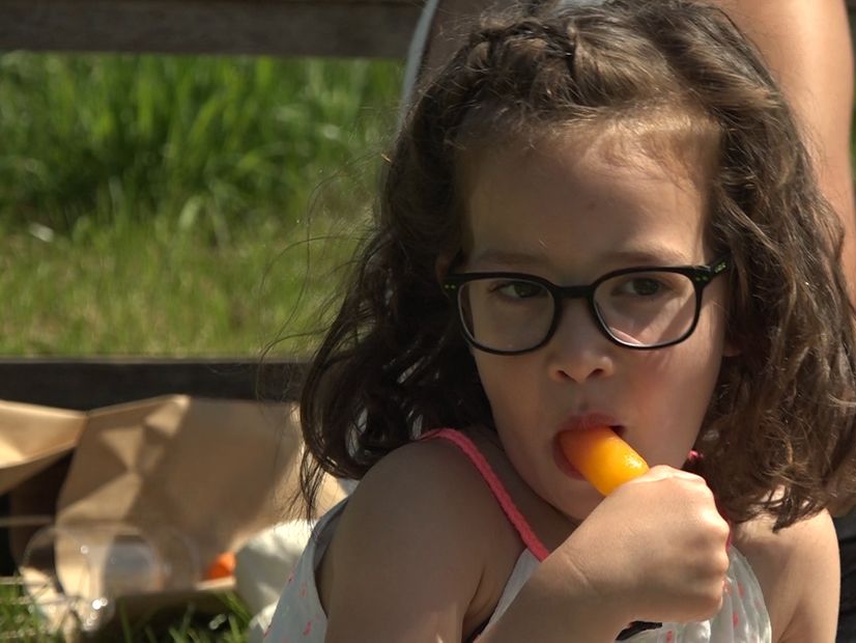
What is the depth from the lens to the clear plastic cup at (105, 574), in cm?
524.2
